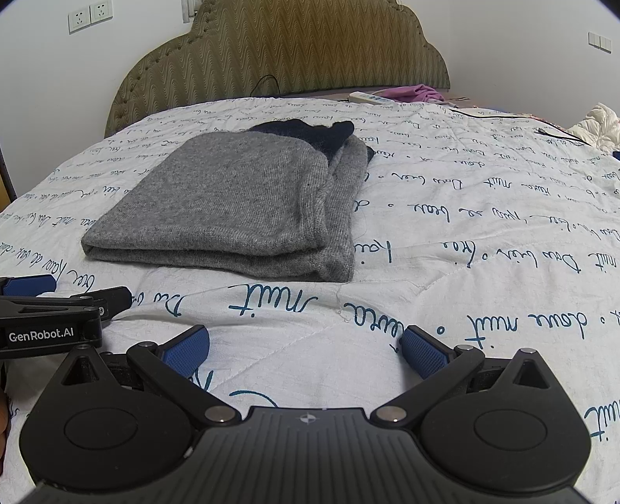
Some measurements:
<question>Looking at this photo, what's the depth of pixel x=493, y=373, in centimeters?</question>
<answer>7.3 centimeters</answer>
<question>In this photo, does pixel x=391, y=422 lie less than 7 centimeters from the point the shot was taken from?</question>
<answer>yep</answer>
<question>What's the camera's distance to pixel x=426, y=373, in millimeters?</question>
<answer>104 millimeters</answer>
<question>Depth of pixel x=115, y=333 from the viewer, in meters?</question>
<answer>0.137 meters</answer>
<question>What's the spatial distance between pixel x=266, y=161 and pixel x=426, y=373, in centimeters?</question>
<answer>19.4 centimeters</answer>
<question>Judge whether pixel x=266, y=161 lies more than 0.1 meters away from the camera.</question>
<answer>yep</answer>
